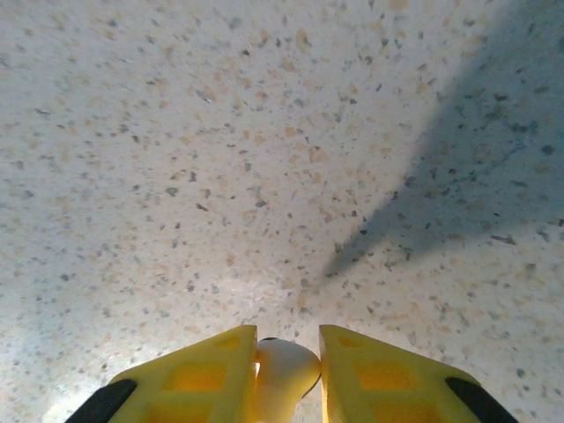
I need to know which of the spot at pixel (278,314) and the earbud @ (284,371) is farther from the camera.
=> spot at pixel (278,314)
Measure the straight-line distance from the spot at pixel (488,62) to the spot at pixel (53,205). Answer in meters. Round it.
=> 0.15
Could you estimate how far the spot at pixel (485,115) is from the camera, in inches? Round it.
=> 3
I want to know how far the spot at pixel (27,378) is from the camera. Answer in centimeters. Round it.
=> 17
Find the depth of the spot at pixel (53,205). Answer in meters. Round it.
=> 0.14
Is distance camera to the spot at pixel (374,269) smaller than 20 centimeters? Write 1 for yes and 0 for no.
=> 1
